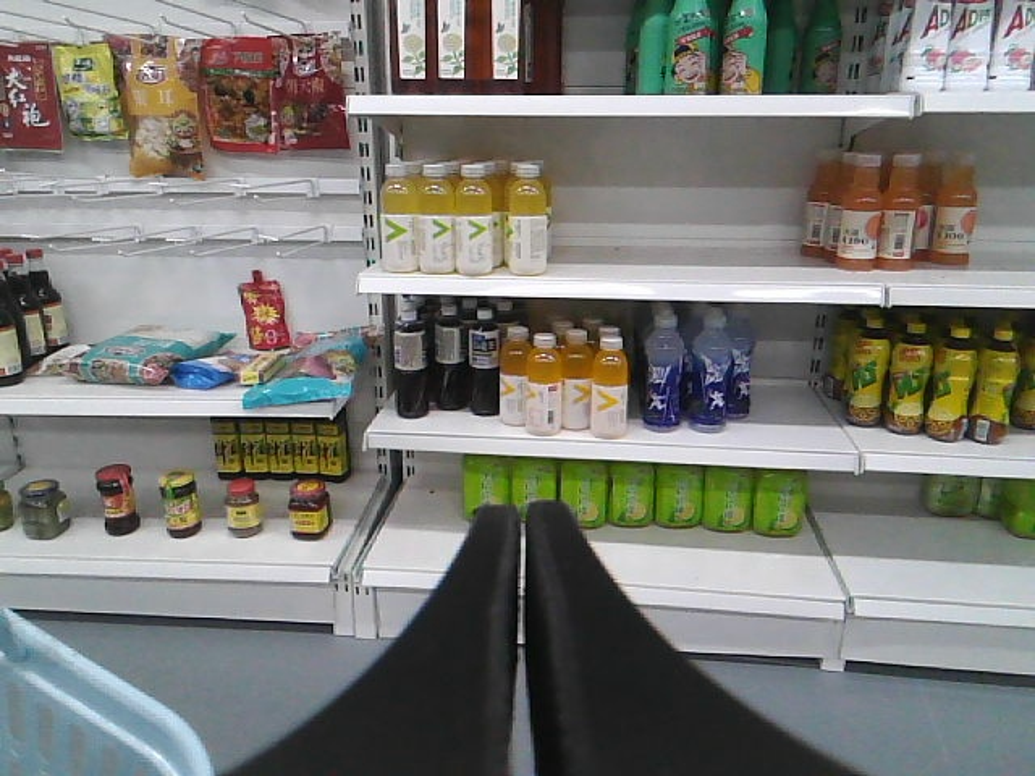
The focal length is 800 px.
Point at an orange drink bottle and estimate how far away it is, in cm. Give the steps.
Location: (903, 198)
Edges: (895, 268), (907, 154)
Size in the image = sqrt((907 - 895)^2 + (268 - 154)^2) = 115 px
Actual size ≈ 19.3 cm
Depth = focal length * actual size / size in the image = 800 * 19.3 / 115 = 134.3 cm
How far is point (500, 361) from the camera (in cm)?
149.7
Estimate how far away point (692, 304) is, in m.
1.51
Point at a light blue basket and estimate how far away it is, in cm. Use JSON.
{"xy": [73, 720], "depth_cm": 31.5}
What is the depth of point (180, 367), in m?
1.57
